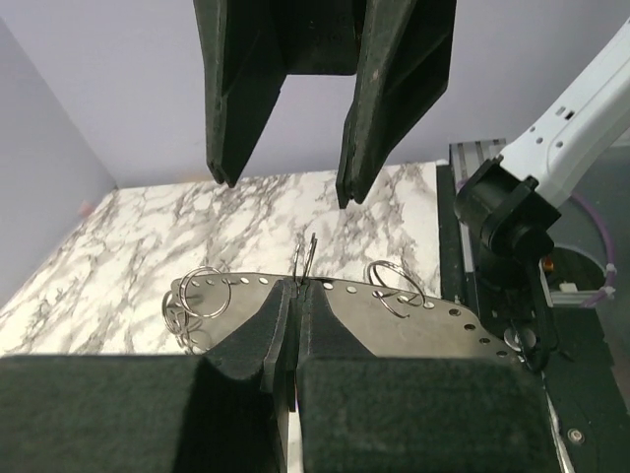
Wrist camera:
<question>What distance is the point at 213,398 from the camera at?
1) 1.7 inches
2) 1.0 inches</question>
<answer>1</answer>
<question>Roughly how much farther back than the point at 507,282 is the point at 119,108?
1) 12.8 inches
2) 18.4 inches</question>
<answer>1</answer>
<question>How far apart, point to point, are the point at 445,252 and the point at 213,398?
1) 9.6 inches
2) 20.1 inches</question>
<answer>2</answer>
<question>Of the two, the point at 445,252 and the point at 491,297, which is closest to the camera?
1) the point at 445,252
2) the point at 491,297</question>
<answer>2</answer>
<question>Find the difference in distance from the camera, the point at 113,45 versus the point at 571,285.
1) 18.4 inches
2) 8.9 inches
3) 38.3 inches
4) 79.5 inches</question>
<answer>2</answer>
<question>how far is the point at 119,108 from the point at 491,297 in real life
1) 15.9 inches
2) 8.7 inches
3) 4.7 inches
4) 29.2 inches</question>
<answer>4</answer>
<question>Tell me how far it is between the point at 571,285 and the point at 113,45.
1) 47.8 inches
2) 31.1 inches
3) 20.3 inches</question>
<answer>2</answer>
